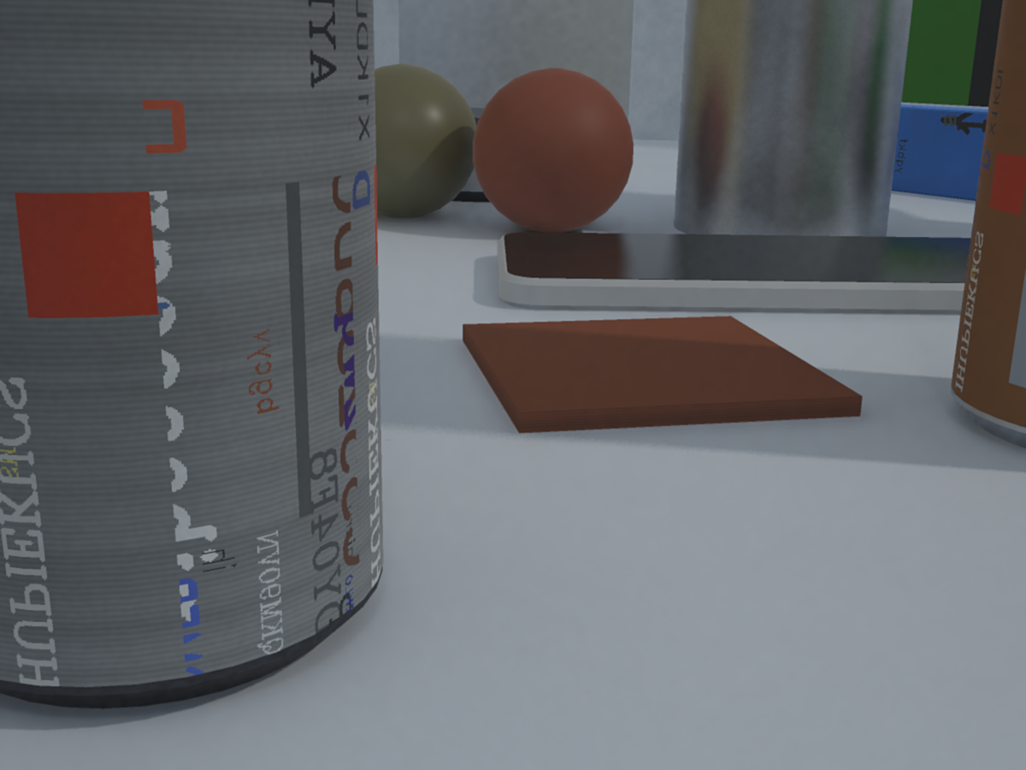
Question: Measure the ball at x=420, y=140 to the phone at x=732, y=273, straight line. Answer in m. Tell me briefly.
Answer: ~0.150 metres

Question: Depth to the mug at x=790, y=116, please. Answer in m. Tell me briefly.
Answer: 0.372 metres.

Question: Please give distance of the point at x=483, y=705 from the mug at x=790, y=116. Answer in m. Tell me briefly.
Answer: roughly 0.300 metres

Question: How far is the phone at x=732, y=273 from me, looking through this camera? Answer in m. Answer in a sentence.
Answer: That's 0.294 metres.

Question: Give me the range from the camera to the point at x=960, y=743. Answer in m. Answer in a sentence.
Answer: It's roughly 0.109 metres from the lens.

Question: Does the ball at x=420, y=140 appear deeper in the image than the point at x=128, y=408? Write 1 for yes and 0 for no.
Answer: 1

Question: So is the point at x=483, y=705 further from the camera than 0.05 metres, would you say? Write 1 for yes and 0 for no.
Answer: 1

